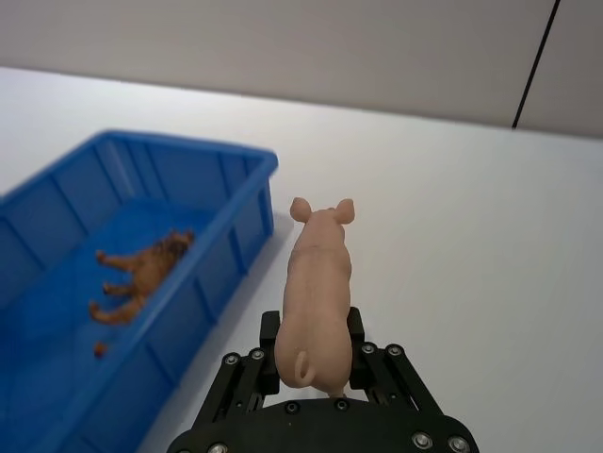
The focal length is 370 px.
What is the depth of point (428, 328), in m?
0.248
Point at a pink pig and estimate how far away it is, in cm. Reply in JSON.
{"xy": [313, 349], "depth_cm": 13.7}
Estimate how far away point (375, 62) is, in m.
0.449
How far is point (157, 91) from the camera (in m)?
0.576
